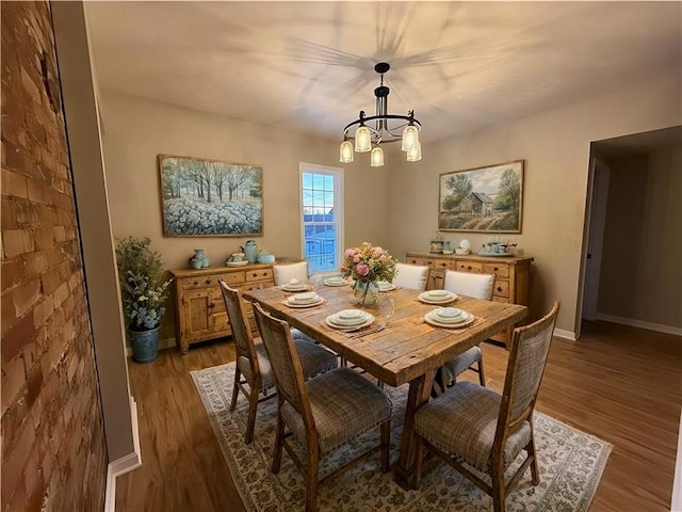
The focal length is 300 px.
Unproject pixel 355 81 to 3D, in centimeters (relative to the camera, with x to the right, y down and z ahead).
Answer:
(13, -152, 263)

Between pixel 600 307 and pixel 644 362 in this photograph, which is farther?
pixel 600 307

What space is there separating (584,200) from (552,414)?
2.29 meters

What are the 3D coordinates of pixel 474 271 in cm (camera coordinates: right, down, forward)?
(157, 18, 354)

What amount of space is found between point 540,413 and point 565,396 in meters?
0.38

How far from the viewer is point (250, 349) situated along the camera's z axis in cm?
179

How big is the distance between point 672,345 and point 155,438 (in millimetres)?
4969

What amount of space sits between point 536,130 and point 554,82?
85 cm

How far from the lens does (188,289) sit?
10.2 feet

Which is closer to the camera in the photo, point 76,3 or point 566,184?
point 76,3

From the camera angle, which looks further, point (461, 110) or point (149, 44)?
point (461, 110)

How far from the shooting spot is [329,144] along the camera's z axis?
444 cm

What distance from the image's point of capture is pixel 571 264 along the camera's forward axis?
334 centimetres

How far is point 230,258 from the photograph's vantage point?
362cm

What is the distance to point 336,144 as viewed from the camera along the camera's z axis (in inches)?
177

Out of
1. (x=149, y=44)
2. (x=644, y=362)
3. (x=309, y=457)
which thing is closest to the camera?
(x=309, y=457)

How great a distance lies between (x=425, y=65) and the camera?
2.38 meters

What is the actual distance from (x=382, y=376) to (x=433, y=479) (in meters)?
0.86

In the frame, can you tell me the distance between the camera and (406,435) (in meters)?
1.57

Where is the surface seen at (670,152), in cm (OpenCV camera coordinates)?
(385, -121, 351)

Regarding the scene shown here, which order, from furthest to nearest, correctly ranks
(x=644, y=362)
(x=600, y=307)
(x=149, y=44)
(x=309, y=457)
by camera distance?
(x=600, y=307), (x=644, y=362), (x=149, y=44), (x=309, y=457)

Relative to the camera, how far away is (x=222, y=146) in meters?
3.54

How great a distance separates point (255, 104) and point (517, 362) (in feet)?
10.5
